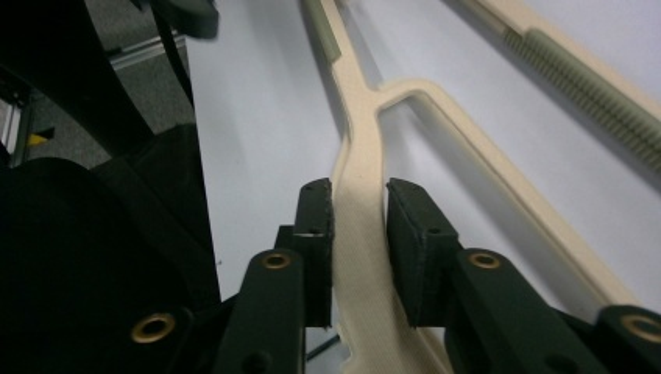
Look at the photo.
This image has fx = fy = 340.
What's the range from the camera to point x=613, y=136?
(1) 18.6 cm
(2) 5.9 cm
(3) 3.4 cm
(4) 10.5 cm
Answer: (4)
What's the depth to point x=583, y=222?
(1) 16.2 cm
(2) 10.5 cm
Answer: (2)
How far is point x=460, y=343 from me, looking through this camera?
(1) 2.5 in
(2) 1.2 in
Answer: (1)
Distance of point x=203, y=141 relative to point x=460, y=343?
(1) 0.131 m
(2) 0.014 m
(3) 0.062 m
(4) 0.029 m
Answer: (1)
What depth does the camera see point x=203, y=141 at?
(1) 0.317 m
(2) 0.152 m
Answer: (2)
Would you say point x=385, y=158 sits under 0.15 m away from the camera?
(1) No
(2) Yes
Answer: (2)
